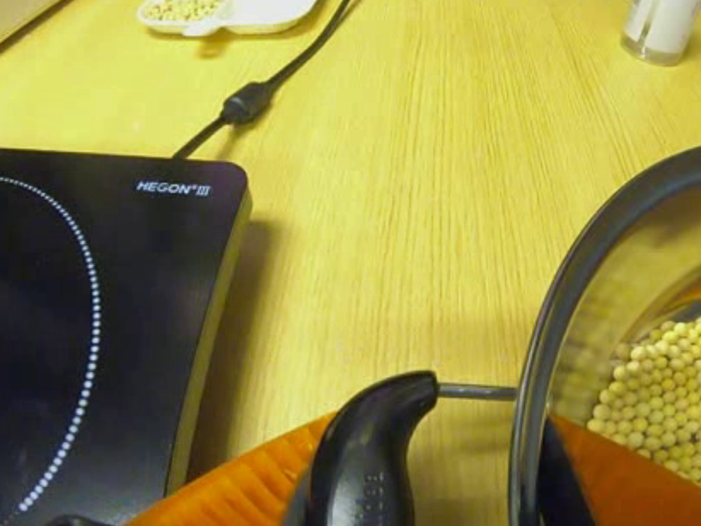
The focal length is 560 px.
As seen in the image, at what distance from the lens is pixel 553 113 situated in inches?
12.96

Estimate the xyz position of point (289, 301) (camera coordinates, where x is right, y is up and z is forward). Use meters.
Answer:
(-0.028, -0.020, 0.245)

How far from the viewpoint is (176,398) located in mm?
161

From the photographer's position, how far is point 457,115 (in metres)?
0.33

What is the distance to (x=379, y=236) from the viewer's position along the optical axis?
268 millimetres

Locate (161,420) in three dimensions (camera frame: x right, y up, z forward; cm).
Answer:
(-6.0, -5.6, 15.6)

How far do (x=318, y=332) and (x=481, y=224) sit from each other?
4.12 inches

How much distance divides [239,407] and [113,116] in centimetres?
23.7

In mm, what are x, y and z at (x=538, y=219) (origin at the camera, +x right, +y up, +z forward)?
(97, 25, 271)

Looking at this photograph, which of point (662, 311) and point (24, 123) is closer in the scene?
point (662, 311)

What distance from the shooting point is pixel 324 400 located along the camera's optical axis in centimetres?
21.4

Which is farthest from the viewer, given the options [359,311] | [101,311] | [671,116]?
[671,116]

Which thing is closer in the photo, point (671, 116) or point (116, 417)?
point (116, 417)

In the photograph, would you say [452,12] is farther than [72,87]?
Yes

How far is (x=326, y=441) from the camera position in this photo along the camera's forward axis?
0.12m

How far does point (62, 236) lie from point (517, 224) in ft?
0.70

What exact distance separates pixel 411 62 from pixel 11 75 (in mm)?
339

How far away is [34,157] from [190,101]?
134 millimetres

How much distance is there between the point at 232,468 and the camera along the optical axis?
11.5cm

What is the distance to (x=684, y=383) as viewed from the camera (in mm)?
169

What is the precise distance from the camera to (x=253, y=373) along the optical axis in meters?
0.22

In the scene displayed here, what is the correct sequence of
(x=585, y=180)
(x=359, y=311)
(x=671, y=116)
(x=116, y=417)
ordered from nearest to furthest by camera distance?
(x=116, y=417) < (x=359, y=311) < (x=585, y=180) < (x=671, y=116)

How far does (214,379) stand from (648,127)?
1.045ft
